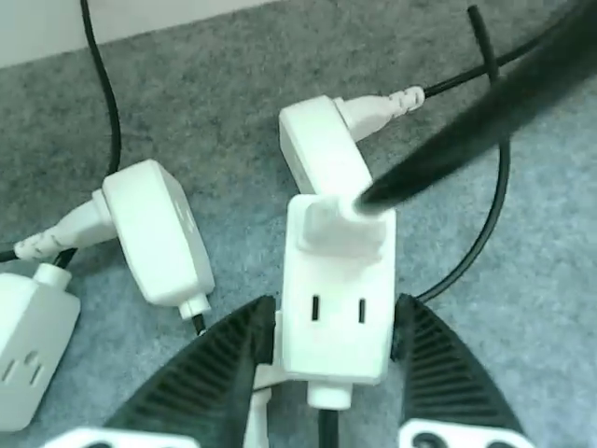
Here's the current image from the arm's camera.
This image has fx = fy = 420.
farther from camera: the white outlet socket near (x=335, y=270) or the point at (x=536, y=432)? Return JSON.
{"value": "point at (x=536, y=432)"}

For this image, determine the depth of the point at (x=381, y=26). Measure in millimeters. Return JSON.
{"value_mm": 200}

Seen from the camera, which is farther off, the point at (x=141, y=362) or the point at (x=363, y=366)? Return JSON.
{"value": "point at (x=141, y=362)"}

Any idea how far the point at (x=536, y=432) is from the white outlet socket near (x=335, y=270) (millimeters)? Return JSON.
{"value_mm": 95}

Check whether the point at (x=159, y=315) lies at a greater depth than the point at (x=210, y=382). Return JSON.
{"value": true}

